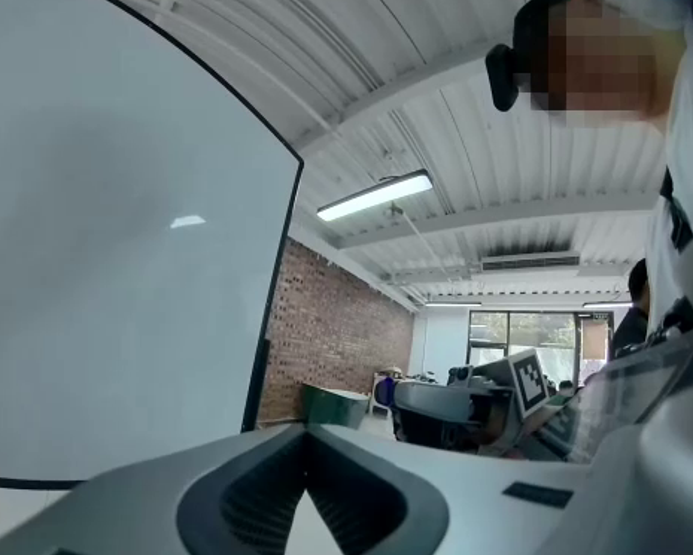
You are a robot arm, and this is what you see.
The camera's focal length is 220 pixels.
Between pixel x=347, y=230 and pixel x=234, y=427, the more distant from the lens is pixel x=347, y=230.
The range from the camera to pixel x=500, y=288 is 15 ft.
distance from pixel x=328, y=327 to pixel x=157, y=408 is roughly 11 ft
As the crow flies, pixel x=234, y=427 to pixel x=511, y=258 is 14 ft.
